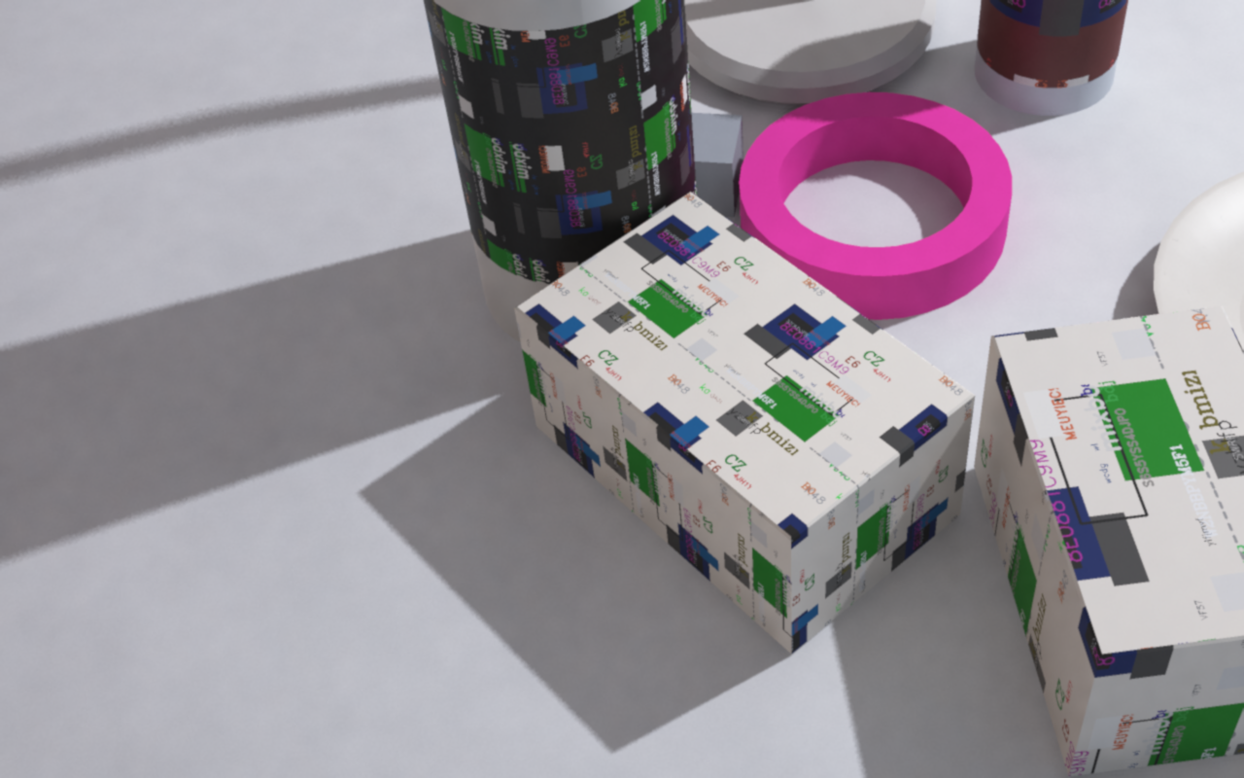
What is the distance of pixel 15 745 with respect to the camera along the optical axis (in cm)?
54.7

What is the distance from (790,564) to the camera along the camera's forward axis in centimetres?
50.6

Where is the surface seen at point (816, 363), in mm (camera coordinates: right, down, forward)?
(64, -8, 540)

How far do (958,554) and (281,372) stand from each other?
268mm

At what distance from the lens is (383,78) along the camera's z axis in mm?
760

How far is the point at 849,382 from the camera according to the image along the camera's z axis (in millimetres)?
533

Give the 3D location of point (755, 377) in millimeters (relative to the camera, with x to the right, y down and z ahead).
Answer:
(43, -4, 538)

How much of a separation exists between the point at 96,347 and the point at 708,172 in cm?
25.5

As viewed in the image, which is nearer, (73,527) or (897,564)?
(897,564)

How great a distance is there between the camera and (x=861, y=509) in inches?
20.36

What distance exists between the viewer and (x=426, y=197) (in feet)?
2.312

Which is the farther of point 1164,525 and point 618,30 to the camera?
point 618,30

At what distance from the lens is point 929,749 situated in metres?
0.519

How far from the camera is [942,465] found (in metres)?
0.540

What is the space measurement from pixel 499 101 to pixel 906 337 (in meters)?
0.187

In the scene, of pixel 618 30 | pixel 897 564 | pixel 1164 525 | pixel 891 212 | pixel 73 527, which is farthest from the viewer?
pixel 891 212

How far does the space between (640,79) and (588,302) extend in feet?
0.253
